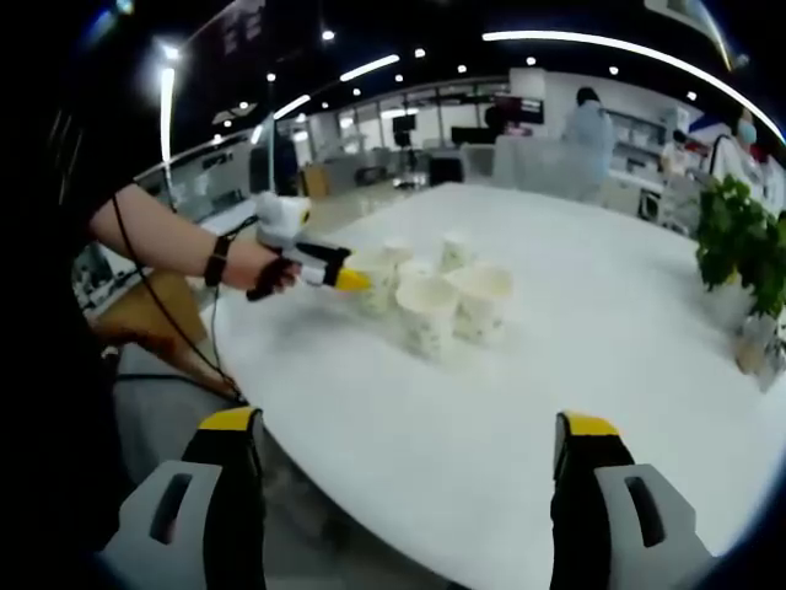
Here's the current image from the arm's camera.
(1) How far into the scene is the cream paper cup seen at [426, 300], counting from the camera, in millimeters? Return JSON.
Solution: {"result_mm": 298}
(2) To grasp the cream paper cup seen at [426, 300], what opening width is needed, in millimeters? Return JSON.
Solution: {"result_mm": 59}
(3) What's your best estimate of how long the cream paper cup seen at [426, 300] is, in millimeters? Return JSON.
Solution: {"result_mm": 99}
